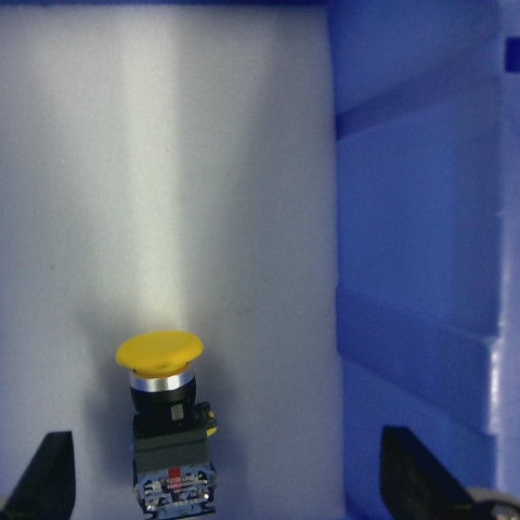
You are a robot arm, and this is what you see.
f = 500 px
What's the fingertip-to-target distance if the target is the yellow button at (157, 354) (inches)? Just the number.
2.5
